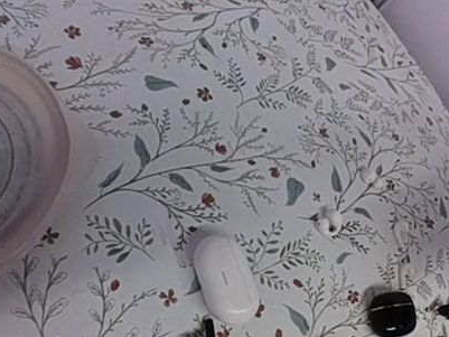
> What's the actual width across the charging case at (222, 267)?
3.7 centimetres
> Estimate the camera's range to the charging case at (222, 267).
25.8 centimetres
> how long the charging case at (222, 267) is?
6.5 centimetres
